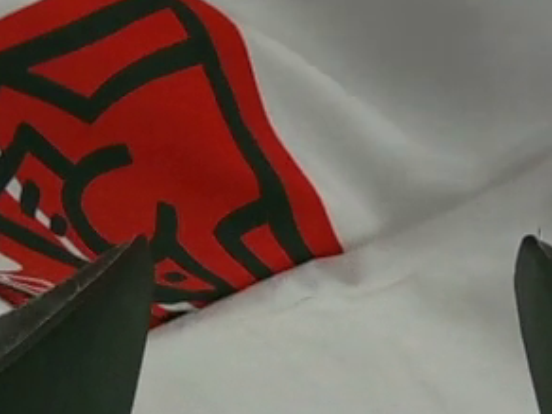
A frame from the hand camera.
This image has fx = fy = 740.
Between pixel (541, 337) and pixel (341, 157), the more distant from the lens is pixel (341, 157).
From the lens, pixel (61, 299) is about 0.12 m away.
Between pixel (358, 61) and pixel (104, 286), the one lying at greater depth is pixel (358, 61).
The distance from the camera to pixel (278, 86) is 0.19 m.
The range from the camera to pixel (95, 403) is 0.12 m.
